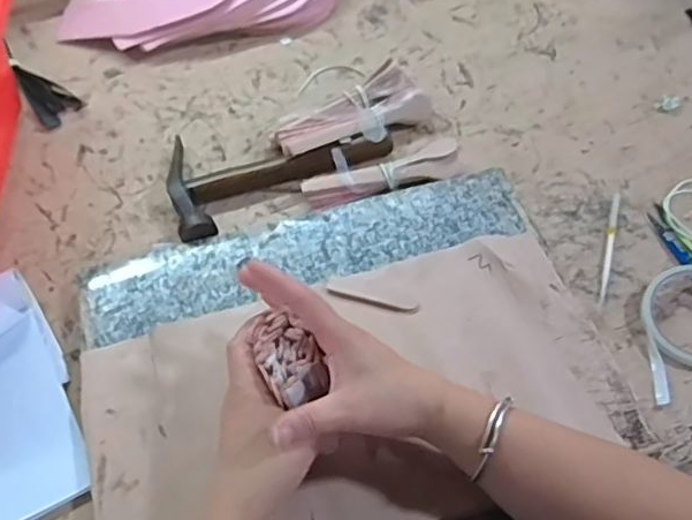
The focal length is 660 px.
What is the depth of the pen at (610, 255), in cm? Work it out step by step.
Edge pixels: (616, 192), (600, 305)
Physical size parallel to the image plane ≈ 10.6 cm
Apparent size = √((616 - 600)² + (305 - 192)²) = 114 px
Depth = focal length × physical size / apparent size = 660 × 10.6 / 114 = 61.4 cm
